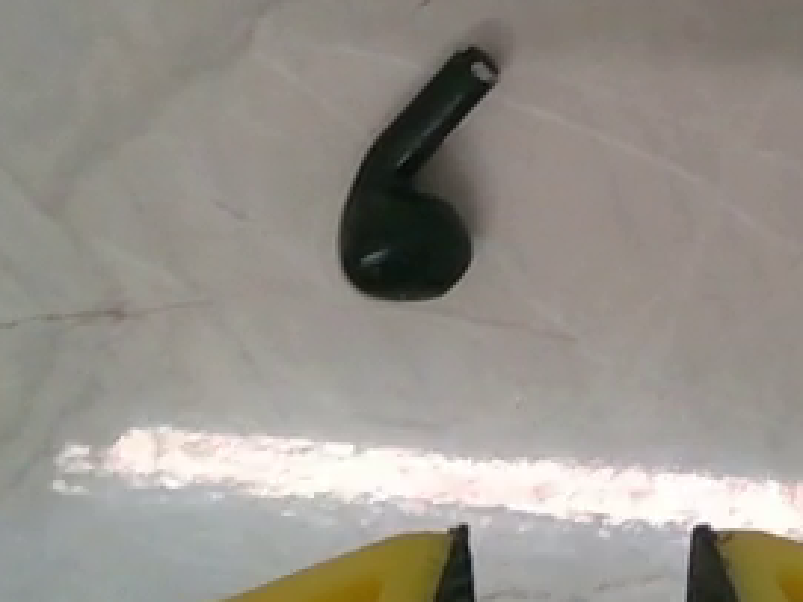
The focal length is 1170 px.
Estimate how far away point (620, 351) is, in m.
0.151
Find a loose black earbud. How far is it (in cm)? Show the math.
Location: (413, 194)
Edge pixels: (396, 297), (428, 80)
Size in the image = sqrt((428 - 396)^2 + (297 - 80)^2) = 219 px
Actual size ≈ 2.7 cm
Depth = focal length * actual size / size in the image = 1170 * 2.7 / 219 = 14.4 cm
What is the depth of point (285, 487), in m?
0.162
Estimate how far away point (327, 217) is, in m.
0.151
